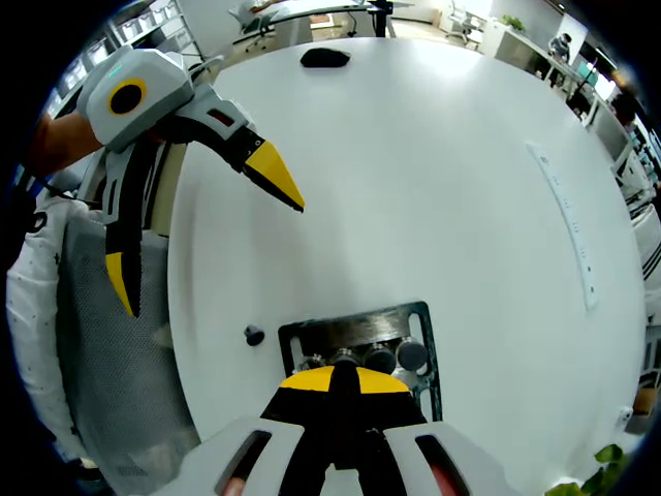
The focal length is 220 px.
(1) Tell me the depth offset from the point at [294, 382] to the point at [494, 169]. Report lengths in centimetres.
Solution: Measured from the camera, the point at [494, 169] sits behind the point at [294, 382] by 13.8cm.
(2) How far is the point at [283, 260] from where the picture was taken? Report lengths in centimetres.
Solution: Measured from the camera, the point at [283, 260] is 20.8cm away.
(3) Depth to the point at [429, 245], please. Report lengths in centimetres.
Solution: The point at [429, 245] has a depth from the camera of 20.3cm.
(4) Compute the depth of the point at [297, 224] in camera coordinates. Report lengths in centimetres.
Solution: The depth of the point at [297, 224] is 21.6cm.
